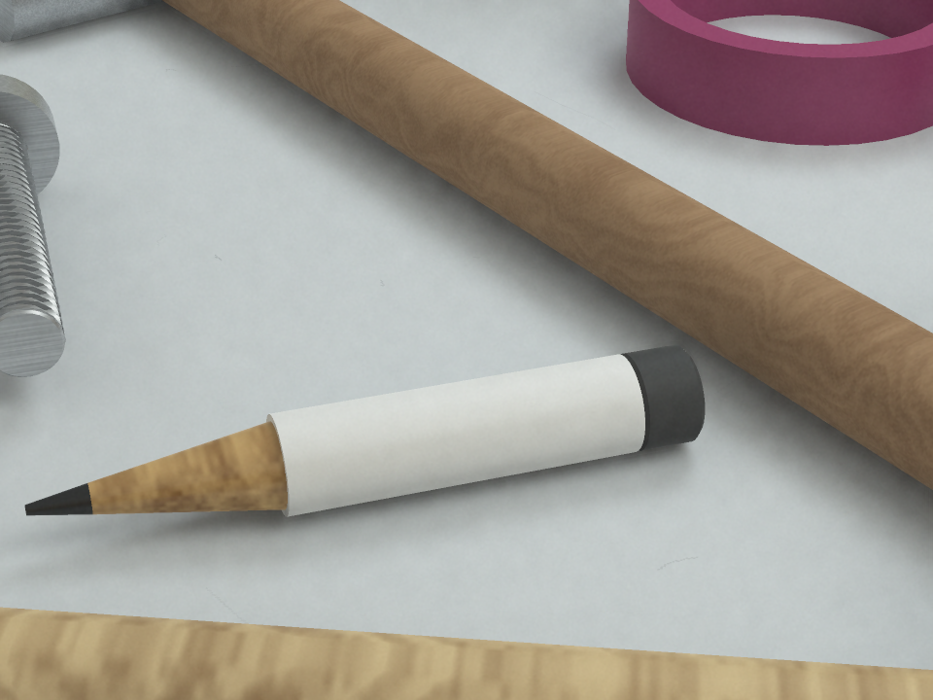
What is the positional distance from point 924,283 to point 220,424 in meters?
0.160

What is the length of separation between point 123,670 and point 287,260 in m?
0.161

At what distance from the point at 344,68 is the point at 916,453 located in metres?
0.188

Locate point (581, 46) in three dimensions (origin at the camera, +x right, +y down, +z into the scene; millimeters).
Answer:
(32, -85, 511)

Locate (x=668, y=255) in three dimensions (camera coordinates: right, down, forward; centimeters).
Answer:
(4.1, -1.9, 37.2)

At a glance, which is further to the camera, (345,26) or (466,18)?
(466,18)

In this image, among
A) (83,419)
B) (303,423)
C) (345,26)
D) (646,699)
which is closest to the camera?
(646,699)

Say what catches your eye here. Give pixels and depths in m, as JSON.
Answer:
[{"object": "marker", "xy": [416, 440], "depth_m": 0.327}]

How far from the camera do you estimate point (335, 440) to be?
323 millimetres

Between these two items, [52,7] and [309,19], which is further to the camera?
[52,7]

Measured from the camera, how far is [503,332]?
1.264 feet

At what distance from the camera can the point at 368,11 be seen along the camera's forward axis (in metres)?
0.531

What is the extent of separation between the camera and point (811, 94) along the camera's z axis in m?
0.452

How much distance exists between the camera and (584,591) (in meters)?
0.316

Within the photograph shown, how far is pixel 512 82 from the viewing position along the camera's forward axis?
490 millimetres

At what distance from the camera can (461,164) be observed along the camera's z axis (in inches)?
16.50

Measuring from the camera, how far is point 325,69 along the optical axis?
1.498ft

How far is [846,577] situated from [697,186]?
5.76 inches
